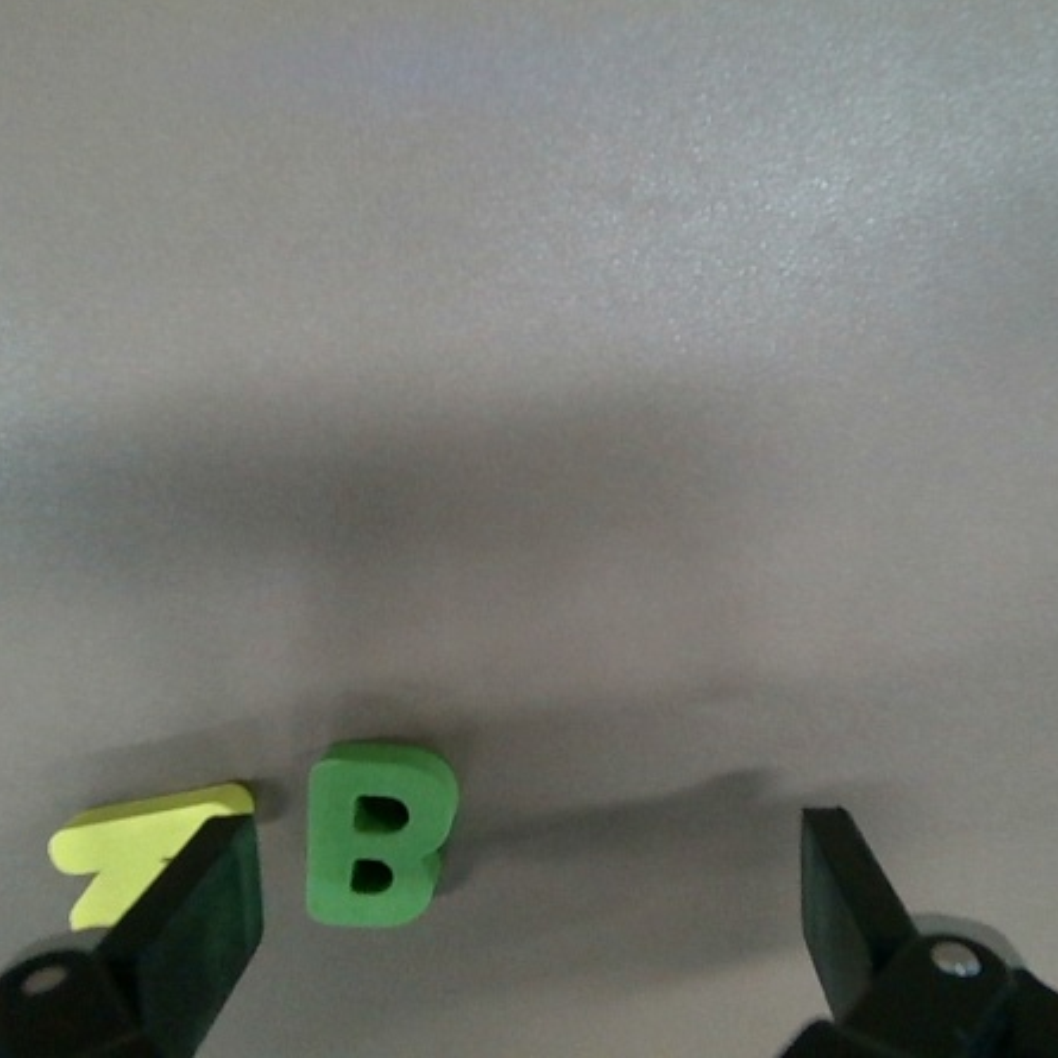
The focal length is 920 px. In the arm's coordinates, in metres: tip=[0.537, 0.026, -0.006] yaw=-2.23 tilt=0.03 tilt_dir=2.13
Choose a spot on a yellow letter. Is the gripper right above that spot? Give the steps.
Yellow letter: pixel (139, 852)
Where the gripper would land: (533, 816)
Error right in the picture ≈ -0.069 m
Error up in the picture ≈ -0.003 m
Picture right, in the arm's axes = (cos(yaw), sin(yaw)) = (cos(-2.23), sin(-2.23)) = (-0.612, -0.790)
Picture up, in the arm's axes = (-sin(yaw), cos(yaw)) = (0.790, -0.612)
Move = error right × picture right + error up × picture up = -0.069 × (-0.612, -0.790) + (-0.003) × (0.790, -0.612) = (0.040, 0.056) m
Target = tip + move = (0.537, 0.026) + (0.040, 0.056) = (0.577, 0.082) m
Distance to move = √(0.040² + 0.056²) = 0.069 m
Lined up (within 0.02 m)? 0.069 ≥ 0.02, so no
